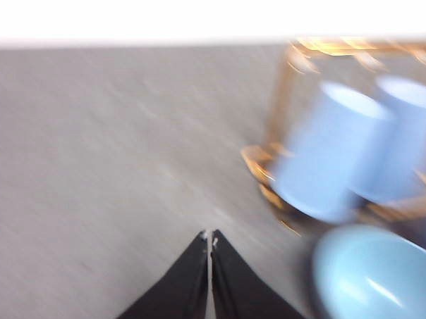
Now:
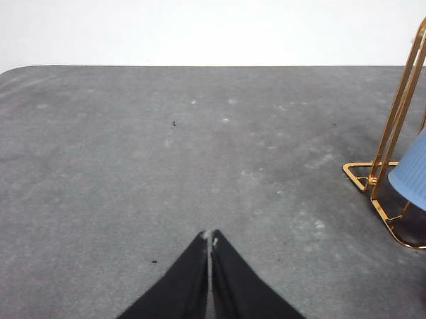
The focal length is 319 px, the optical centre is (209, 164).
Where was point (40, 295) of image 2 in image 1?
out of view
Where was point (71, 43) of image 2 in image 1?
out of view
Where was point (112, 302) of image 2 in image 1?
[53, 310]
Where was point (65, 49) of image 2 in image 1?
out of view
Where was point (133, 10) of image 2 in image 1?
out of view
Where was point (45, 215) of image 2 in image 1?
out of view
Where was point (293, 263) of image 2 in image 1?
hidden
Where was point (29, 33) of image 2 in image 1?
out of view
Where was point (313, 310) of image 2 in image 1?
hidden
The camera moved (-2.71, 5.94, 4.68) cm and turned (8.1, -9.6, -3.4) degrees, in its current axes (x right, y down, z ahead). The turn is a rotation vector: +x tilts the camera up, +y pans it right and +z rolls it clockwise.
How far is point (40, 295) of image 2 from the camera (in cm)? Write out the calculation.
Same point in image 1: out of view, so can't triangulate
Estimated depth ≈ 23.3 cm
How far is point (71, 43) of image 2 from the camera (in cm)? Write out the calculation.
Same point in image 1: out of view, so can't triangulate
Estimated depth ≈ 67.1 cm
